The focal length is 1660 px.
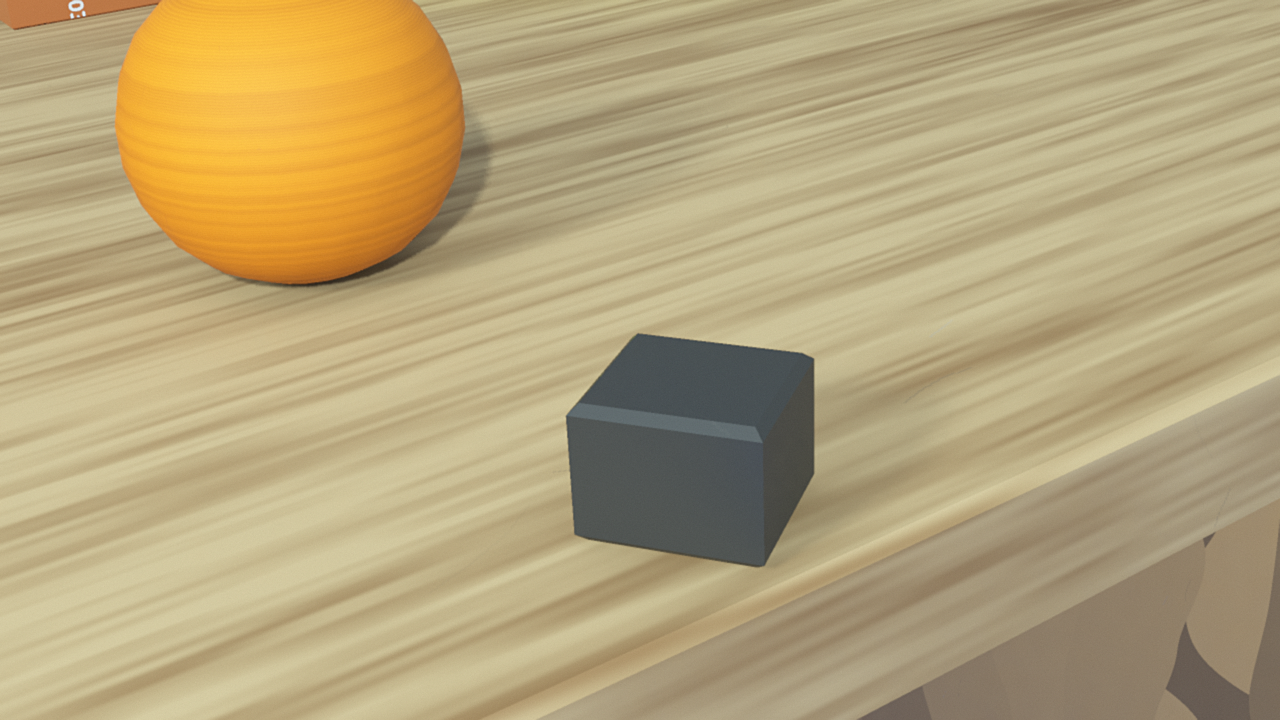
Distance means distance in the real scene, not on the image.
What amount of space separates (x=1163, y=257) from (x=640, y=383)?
5.30 inches

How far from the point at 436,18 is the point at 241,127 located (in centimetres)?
22.8

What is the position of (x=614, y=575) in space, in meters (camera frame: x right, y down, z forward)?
(-0.004, 0.030, 0.228)

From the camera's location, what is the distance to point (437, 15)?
20.08 inches

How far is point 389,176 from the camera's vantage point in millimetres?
300

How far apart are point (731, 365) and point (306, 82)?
102mm

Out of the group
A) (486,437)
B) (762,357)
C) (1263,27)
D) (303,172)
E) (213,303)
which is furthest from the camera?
(1263,27)

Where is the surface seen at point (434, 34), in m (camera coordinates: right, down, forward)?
(-0.039, -0.062, 0.314)

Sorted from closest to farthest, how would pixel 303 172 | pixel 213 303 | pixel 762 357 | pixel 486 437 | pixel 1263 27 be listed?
1. pixel 762 357
2. pixel 486 437
3. pixel 303 172
4. pixel 213 303
5. pixel 1263 27

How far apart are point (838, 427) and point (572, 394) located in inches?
1.79

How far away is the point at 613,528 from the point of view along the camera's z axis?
0.232 meters

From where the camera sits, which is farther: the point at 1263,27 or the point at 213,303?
the point at 1263,27

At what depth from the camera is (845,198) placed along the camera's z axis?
354 mm

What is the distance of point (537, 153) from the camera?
15.32 inches

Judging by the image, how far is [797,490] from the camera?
0.239m

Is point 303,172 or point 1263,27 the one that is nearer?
point 303,172

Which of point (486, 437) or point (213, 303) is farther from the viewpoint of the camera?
point (213, 303)

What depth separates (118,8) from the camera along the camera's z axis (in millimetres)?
531

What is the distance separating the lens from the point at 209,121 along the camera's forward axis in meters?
0.289

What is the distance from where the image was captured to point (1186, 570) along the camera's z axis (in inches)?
32.61

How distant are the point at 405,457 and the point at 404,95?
7.4 centimetres

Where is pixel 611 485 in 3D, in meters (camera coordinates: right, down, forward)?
(-0.004, 0.017, 0.229)

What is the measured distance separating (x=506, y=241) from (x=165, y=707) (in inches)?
6.04
